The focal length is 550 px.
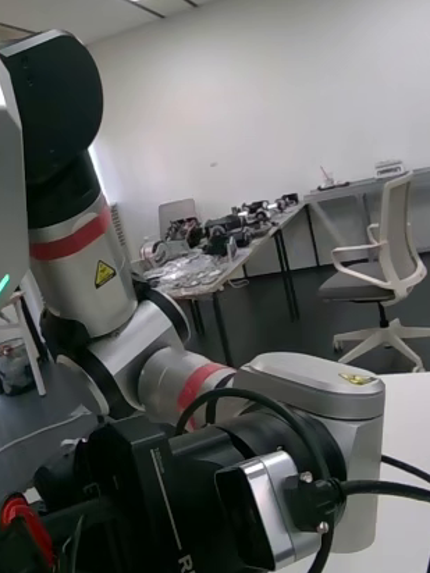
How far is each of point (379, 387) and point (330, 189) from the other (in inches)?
163.20

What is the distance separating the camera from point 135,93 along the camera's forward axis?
4.969m

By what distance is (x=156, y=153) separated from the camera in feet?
16.470

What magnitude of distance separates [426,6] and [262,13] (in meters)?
1.273

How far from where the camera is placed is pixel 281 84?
449.8cm

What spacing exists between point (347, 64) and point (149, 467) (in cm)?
455.9

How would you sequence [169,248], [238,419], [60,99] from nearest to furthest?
[238,419], [60,99], [169,248]

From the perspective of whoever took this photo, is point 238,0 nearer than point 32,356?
No

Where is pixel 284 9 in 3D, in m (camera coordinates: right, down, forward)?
(0.569, -2.270, 4.358)

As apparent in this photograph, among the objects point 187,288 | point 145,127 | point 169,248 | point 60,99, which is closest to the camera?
point 60,99

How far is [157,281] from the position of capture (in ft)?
8.692

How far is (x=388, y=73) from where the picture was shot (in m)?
4.196

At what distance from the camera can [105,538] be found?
10.39 inches

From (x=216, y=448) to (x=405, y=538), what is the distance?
1.608 feet

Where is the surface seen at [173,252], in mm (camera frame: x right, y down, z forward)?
(-248, -204, 3231)

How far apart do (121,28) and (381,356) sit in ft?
12.180

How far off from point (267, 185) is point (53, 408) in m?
2.590

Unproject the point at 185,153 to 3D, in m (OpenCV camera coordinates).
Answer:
(-0.267, -1.211, 4.922)

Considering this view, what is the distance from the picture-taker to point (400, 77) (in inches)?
164.32

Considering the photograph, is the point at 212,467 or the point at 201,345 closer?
the point at 212,467

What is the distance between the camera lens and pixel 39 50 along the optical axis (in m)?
0.369

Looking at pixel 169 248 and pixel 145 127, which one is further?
pixel 145 127

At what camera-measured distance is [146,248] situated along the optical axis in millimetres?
3072
